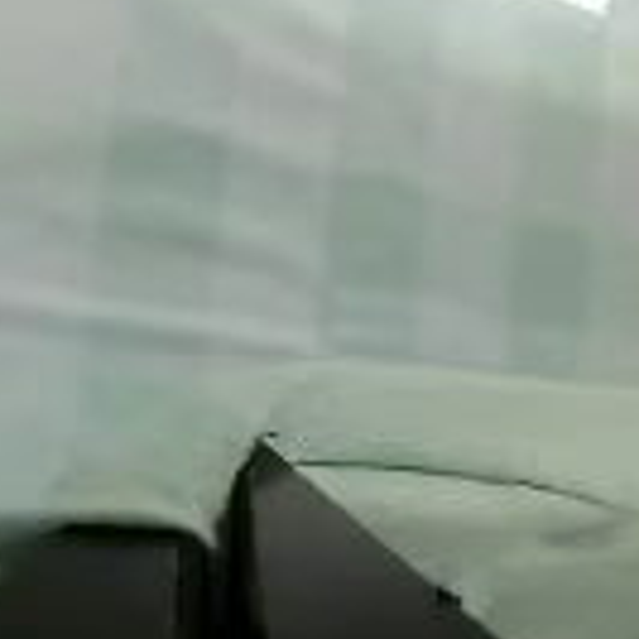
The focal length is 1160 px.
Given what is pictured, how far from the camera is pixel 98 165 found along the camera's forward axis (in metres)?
0.317

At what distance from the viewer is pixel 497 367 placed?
398 mm

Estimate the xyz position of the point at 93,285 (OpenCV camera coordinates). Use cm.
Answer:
(-6.2, -0.9, 31.5)

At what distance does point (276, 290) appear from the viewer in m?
0.349

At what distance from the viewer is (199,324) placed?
13.12 inches

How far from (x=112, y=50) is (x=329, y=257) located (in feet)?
0.304

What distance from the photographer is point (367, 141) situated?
1.219 ft

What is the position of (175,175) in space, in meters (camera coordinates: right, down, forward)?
(-0.042, -0.042, 0.333)

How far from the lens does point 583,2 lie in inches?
16.87

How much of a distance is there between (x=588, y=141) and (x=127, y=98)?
7.26 inches

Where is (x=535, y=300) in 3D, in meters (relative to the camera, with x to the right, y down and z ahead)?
(0.075, -0.007, 0.410)

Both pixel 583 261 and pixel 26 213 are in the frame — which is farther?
pixel 583 261

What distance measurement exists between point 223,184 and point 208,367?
0.179 feet

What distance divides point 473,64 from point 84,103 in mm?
147

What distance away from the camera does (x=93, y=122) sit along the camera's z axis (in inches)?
12.47

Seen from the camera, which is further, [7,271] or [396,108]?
[396,108]

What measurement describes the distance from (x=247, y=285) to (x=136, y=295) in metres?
0.037

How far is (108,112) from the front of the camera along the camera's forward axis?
32.1 cm

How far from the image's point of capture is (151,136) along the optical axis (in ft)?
1.078

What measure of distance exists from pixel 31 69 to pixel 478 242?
16.5cm

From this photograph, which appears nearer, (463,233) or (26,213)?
(26,213)
